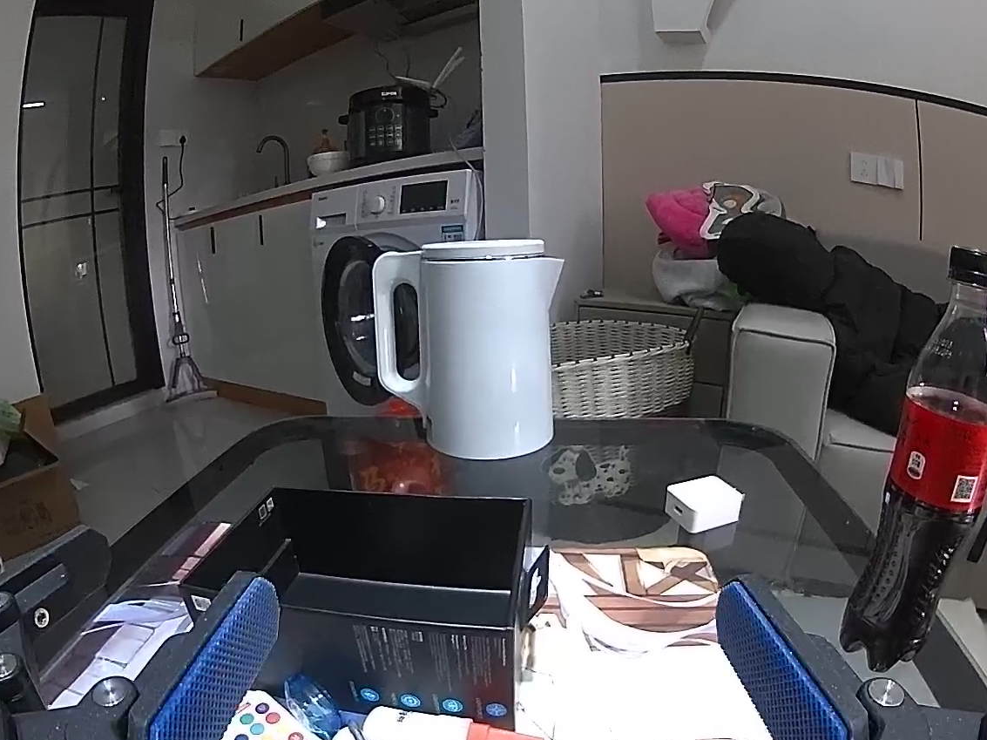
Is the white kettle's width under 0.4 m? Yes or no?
Yes.
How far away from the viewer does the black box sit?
It's roughly 0.334 m from the lens.
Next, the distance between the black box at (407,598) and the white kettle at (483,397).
Roughly 0.259 m.
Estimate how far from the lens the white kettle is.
I'd say 0.546 m.
